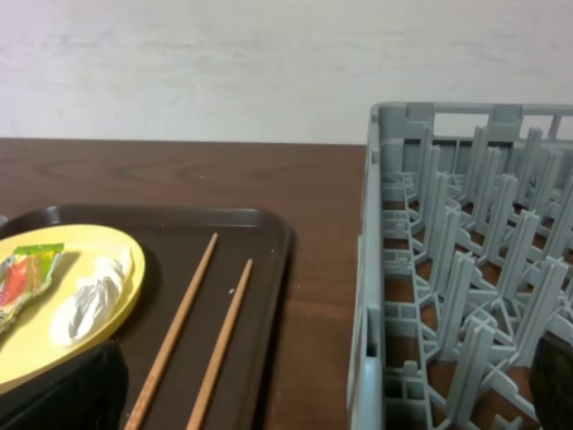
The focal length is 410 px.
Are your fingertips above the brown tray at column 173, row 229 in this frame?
no
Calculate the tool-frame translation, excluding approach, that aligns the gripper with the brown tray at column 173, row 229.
15.3 centimeters left, 10.9 centimeters down
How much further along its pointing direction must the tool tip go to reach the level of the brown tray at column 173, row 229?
31.1 centimeters
